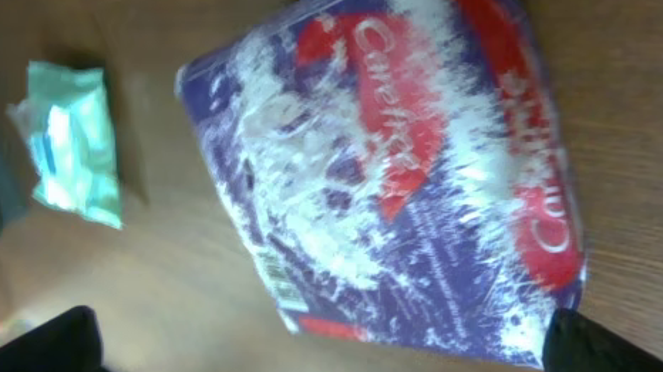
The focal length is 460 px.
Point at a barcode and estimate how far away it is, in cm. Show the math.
Pixel: (269, 264)
Edge pixels: (261, 252), (295, 310)
Apparent size = sqrt((295 - 261)^2 + (310 - 252)^2) = 67 px
Real size ≈ 2.8 cm
Depth = focal length * real size / apparent size = 460 * 2.8 / 67 = 19.2 cm
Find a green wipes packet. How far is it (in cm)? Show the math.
Pixel: (60, 118)
Edge pixels: (51, 64), (75, 211)
Apparent size = sqrt((75 - 51)^2 + (211 - 64)^2) = 149 px
Real size ≈ 11.0 cm
Depth = focal length * real size / apparent size = 460 * 11.0 / 149 = 34.0 cm
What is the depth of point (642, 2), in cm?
12.8
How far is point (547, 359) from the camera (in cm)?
9.4
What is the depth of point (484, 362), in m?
0.216
